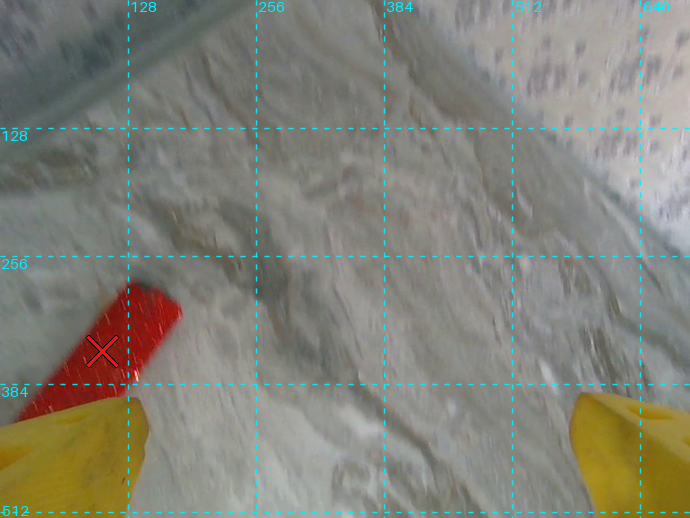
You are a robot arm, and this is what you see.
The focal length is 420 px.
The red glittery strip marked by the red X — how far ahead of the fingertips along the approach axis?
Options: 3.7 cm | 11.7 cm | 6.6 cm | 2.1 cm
11.7 cm
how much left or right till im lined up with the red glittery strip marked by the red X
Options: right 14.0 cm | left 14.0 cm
left 14.0 cm
